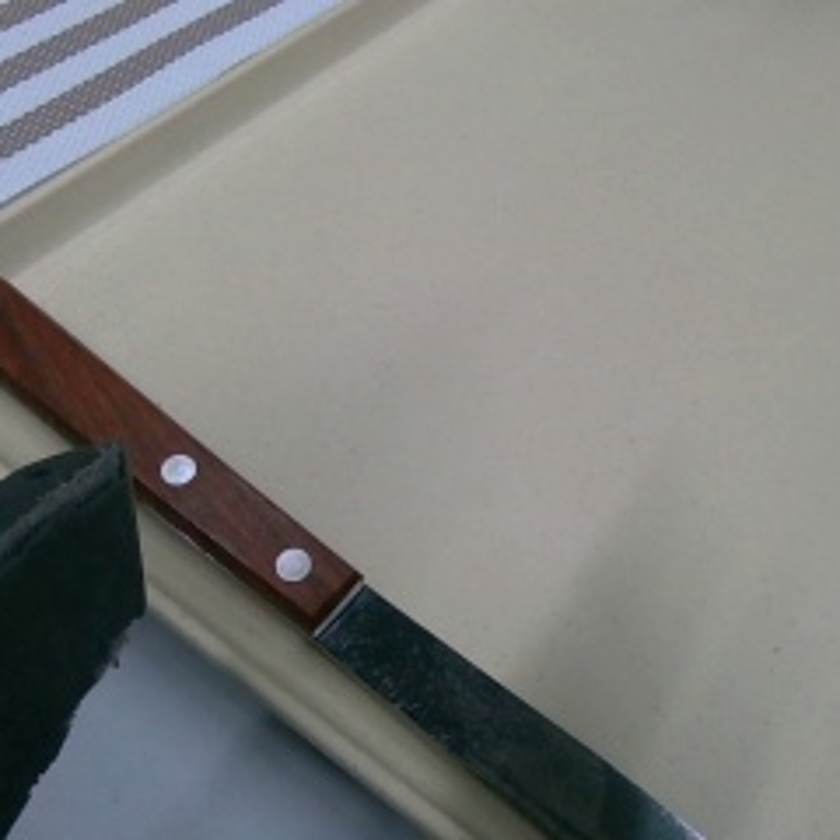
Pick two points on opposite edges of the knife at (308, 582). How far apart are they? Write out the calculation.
Real size ≈ 1.2 cm
Edges: (285, 613), (331, 555)
Size in pixels = sqrt((331 - 285)^2 + (613 - 555)^2) = 74 px
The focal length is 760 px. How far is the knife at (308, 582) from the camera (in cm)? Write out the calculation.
Depth = focal length * real size / size in pixels = 760 * 1.2 / 74 = 12.3 cm
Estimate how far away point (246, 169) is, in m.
0.193
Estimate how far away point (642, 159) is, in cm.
21.4
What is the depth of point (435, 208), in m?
0.193
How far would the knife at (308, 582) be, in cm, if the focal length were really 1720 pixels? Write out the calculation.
Depth = focal length * real size / size in pixels = 1720 * 1.2 / 74 = 27.9 cm
